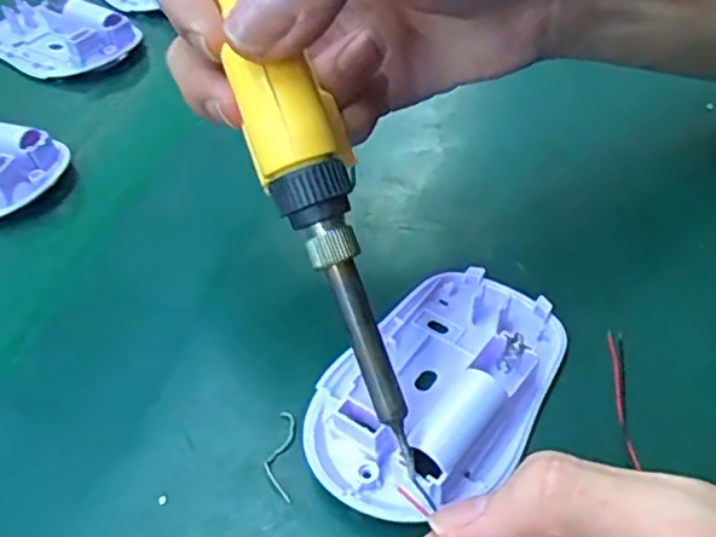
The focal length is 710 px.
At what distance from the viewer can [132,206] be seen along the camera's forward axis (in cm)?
29.9

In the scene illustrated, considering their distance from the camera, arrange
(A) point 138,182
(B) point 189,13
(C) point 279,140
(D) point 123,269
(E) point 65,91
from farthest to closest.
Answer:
(E) point 65,91 → (A) point 138,182 → (D) point 123,269 → (B) point 189,13 → (C) point 279,140

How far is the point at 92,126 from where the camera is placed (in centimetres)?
34.3

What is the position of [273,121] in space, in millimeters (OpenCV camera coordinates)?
(-20, -36, 174)

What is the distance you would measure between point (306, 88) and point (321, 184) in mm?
23

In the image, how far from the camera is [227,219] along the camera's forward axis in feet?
0.934

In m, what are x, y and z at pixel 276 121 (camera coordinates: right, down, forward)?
(-0.020, -0.036, 0.174)

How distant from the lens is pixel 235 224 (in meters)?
0.282

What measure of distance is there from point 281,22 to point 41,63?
0.854ft

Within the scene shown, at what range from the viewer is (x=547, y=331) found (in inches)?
9.23

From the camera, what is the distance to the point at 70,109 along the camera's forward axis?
0.353 metres

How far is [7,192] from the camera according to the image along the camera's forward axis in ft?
0.957

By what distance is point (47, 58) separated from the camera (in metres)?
0.379

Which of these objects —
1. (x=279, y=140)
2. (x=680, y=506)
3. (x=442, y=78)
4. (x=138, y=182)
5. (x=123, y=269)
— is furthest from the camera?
(x=138, y=182)

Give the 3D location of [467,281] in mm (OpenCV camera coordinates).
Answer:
(39, 5, 251)

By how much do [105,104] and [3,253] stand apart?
106 millimetres

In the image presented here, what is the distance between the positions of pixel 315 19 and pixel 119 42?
0.242 metres

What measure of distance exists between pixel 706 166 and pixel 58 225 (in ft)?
0.920

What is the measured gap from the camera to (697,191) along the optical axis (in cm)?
31.2

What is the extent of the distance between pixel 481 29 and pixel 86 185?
0.180m

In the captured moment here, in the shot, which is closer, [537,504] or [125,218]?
[537,504]

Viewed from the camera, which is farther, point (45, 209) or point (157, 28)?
point (157, 28)

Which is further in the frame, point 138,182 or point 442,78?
point 138,182
